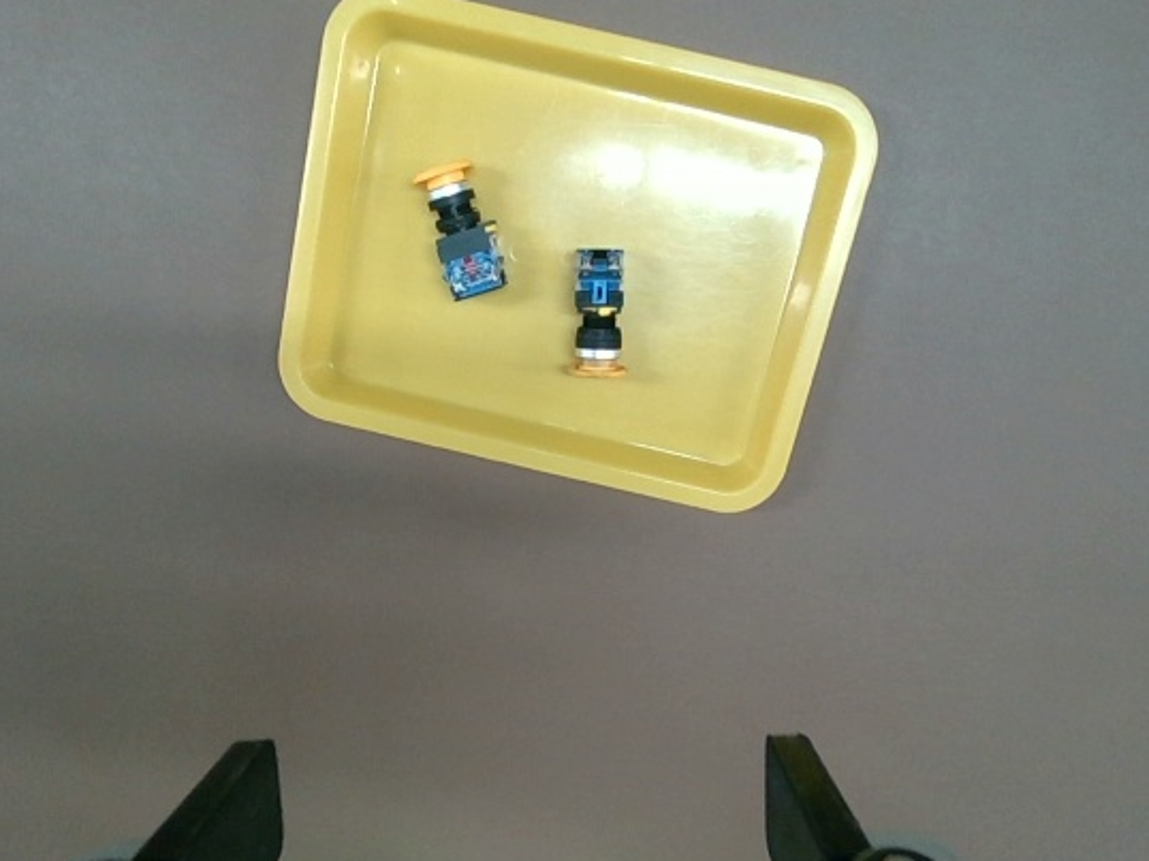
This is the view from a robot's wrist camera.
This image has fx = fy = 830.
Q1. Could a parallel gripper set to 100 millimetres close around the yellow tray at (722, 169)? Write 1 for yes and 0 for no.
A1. 0

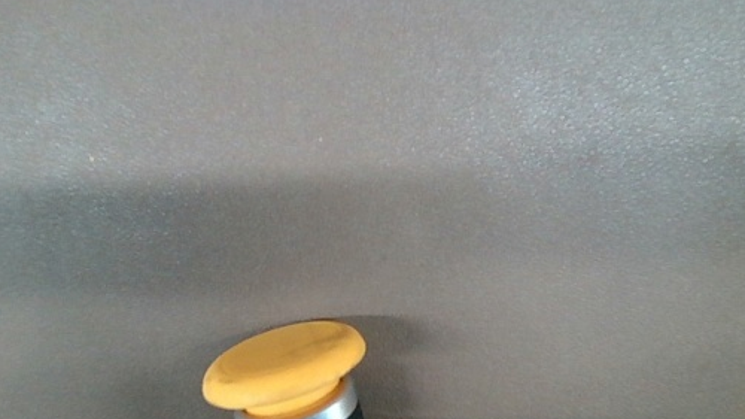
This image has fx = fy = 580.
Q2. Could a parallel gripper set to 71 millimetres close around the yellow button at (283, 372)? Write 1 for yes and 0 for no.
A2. 1

